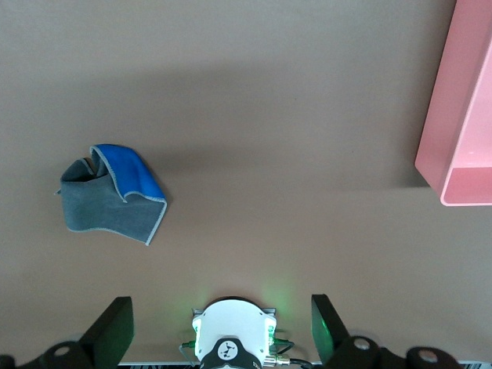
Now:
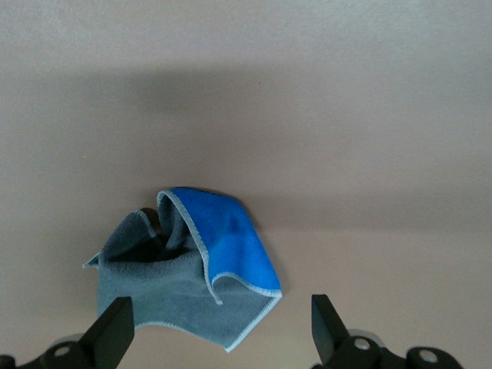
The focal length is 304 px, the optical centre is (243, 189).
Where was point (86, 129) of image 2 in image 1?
[48, 116]
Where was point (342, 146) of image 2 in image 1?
[177, 117]
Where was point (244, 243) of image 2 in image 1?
[138, 172]
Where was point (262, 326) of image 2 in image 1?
[164, 226]
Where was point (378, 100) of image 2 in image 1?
[187, 93]
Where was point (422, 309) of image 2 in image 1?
[246, 206]
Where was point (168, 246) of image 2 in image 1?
[97, 175]
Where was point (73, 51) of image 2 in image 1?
[36, 76]
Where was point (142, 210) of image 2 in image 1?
[83, 159]
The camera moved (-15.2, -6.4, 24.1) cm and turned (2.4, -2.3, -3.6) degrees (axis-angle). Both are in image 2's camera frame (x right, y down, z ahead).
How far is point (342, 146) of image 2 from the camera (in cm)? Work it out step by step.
In image 1: (177, 117)
Lens distortion: small
With the camera's turn undone = (177, 117) rotated by (-2.4, 2.3, 3.6) degrees = (194, 127)
Shift in x = 194 - 342 = -148 px
Pixels from centre = 194 - 243 = -49 px
Depth = (focal length × move right - pixels from centre × move ahead) / shift = (304 × (-15.2) - (-49) × 24.1) / (-148) = (-4620.8 - (-1180.9)) / (-148) = -3439.9 / (-148) = 23.2 cm
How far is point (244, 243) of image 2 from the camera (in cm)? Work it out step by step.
In image 1: (138, 172)
Lens distortion: small
With the camera's turn undone = (138, 172) rotated by (-2.4, 2.3, 3.6) degrees = (153, 179)
Shift in x = 153 - 244 = -91 px
Pixels from centre = 153 - 243 = -90 px
Depth = (focal length × move right - pixels from centre × move ahead) / shift = (304 × (-15.2) - (-90) × 24.1) / (-91) = (-4620.8 - (-2169)) / (-91) = -2451.8 / (-91) = 26.9 cm
